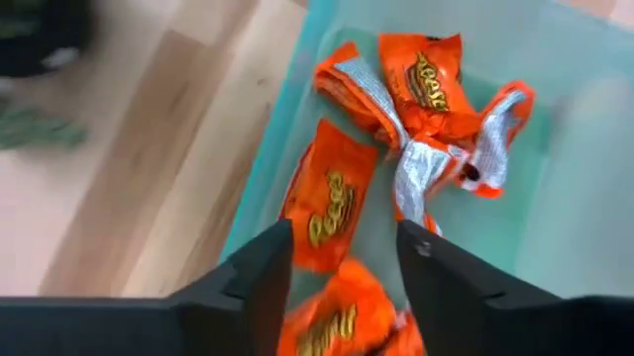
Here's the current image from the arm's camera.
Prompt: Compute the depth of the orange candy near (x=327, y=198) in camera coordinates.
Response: 0.168 m.

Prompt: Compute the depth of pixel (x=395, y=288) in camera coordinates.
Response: 0.198 m.

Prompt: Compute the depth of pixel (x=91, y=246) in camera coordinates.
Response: 0.182 m.

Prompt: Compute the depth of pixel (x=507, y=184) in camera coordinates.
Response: 0.211 m.

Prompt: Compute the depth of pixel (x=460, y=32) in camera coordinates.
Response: 0.211 m.

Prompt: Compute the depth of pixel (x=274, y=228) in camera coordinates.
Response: 0.095 m.

